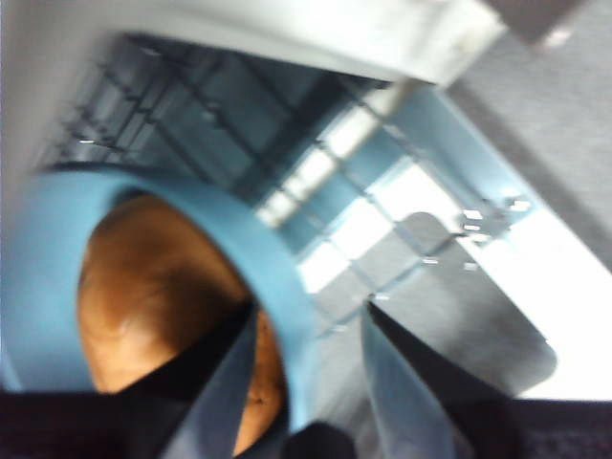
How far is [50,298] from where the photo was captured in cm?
16.3

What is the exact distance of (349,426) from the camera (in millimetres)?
282

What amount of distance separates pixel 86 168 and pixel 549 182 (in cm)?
19.2

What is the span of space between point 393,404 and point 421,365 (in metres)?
0.015

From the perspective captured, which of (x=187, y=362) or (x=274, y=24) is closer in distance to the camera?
(x=274, y=24)

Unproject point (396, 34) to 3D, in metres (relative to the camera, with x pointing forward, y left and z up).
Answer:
(0.088, -0.017, 0.039)

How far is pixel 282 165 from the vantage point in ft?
0.675

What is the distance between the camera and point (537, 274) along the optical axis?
191 millimetres

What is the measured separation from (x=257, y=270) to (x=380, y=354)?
0.129ft

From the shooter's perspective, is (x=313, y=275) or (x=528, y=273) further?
(x=313, y=275)

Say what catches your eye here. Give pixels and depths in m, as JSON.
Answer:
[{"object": "orange-brown potato", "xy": [154, 296], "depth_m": 0.119}]

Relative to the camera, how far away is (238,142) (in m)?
0.213

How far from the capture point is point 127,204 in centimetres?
13.0

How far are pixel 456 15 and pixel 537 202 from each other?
114mm

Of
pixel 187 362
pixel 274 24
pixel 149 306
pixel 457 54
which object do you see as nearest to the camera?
pixel 274 24

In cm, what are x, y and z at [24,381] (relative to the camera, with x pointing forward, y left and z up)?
(15.6, 10.5, -5.5)

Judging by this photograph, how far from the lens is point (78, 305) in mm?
126

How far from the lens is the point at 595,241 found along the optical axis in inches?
7.90
